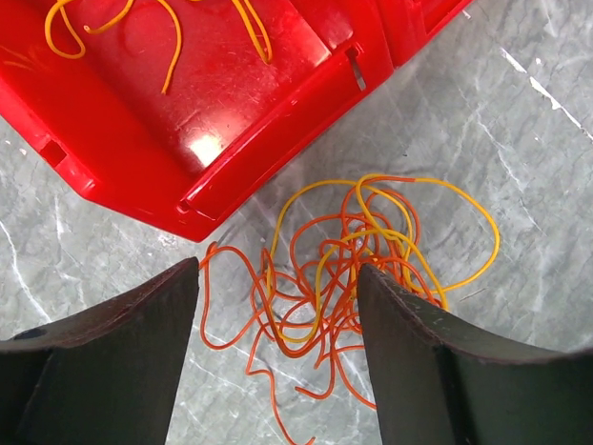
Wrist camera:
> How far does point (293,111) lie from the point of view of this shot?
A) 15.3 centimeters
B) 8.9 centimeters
A
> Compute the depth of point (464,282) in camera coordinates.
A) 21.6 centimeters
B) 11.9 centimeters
A
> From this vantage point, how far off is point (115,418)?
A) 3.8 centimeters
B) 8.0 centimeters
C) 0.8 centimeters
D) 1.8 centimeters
B
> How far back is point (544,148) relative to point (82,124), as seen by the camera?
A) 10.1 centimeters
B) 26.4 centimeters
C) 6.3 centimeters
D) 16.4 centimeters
C
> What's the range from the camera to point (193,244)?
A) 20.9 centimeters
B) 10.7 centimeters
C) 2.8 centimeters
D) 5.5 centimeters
A
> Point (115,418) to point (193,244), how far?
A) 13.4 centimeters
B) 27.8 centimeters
A
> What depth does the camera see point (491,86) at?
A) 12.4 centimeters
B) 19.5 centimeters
B
